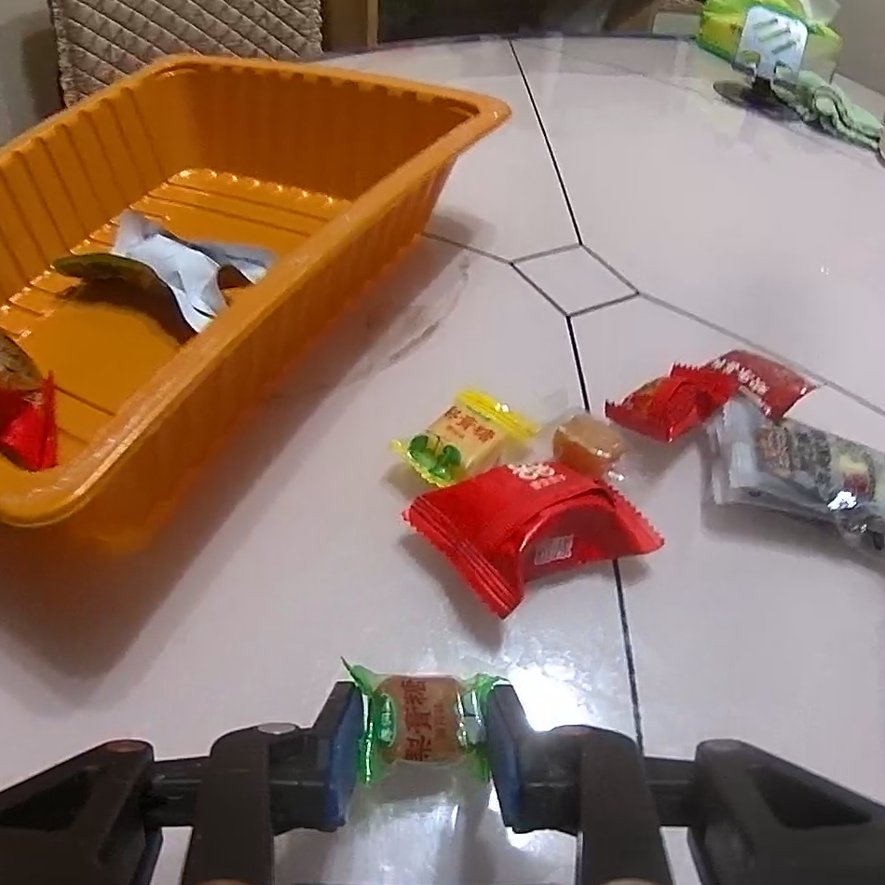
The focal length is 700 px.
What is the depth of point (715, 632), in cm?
20.8
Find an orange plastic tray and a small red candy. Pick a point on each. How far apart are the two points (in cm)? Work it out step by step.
Orange plastic tray: pixel (318, 165), depth ≈ 32.6 cm
Small red candy: pixel (510, 526), depth ≈ 19.4 cm
Gap in the image plane ≈ 20.6 cm
Depth gap = 32.6 - 19.4 = 13.2 cm
Total distance = √(gap in the image plane² + depth gap²) = √(20.6² + 13.2²) = 24.5 cm
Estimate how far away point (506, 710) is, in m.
0.127
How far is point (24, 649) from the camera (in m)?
0.192
